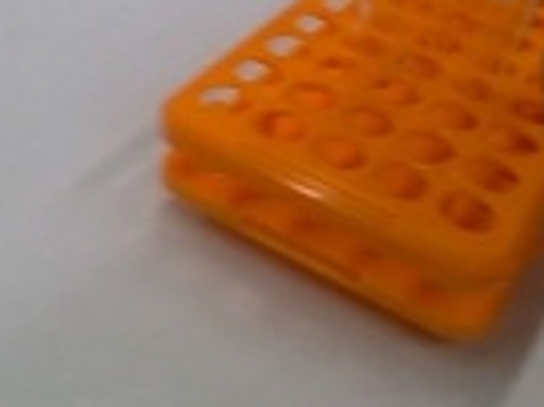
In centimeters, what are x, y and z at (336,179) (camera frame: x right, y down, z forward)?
(2.0, -0.8, 27.5)

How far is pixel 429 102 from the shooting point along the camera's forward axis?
314 millimetres

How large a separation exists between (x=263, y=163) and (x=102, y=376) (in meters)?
0.082

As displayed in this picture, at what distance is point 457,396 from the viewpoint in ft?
0.924

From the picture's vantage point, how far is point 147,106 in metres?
0.372

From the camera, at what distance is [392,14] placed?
359mm

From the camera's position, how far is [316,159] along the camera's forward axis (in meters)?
0.283

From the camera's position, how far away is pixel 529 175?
0.290 meters

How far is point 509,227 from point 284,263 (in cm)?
8.2

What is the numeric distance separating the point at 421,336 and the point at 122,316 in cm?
9.8

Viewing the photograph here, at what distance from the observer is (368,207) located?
269 millimetres

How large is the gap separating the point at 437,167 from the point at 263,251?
7.0cm

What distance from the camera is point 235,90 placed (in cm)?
30.7

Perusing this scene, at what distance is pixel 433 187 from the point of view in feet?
0.916

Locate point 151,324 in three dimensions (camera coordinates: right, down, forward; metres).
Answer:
(-0.039, 0.038, 0.287)

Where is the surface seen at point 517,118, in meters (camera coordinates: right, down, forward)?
(0.087, -0.031, 0.313)

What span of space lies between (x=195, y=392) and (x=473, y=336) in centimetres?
8.7
